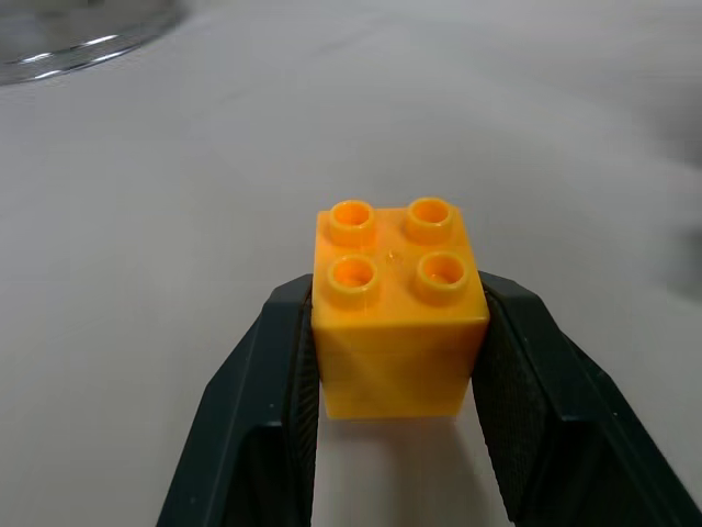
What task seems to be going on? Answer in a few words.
Gripping a toy block
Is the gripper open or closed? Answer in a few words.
Closed on an object
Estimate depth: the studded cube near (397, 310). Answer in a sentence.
Judging by eye, the studded cube near (397, 310) is 7.6 centimeters from the camera.
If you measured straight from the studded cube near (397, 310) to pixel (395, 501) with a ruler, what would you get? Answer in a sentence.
The studded cube near (397, 310) and pixel (395, 501) are 4.4 centimeters apart.
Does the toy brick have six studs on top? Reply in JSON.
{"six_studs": false, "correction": "The brick has four studs on top."}
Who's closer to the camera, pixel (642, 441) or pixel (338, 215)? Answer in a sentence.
From the camera's viewpoint, the closer of pixel (642, 441) and pixel (338, 215) is pixel (642, 441).
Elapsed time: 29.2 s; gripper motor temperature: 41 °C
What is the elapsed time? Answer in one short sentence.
The elapsed time is 29.2 s.
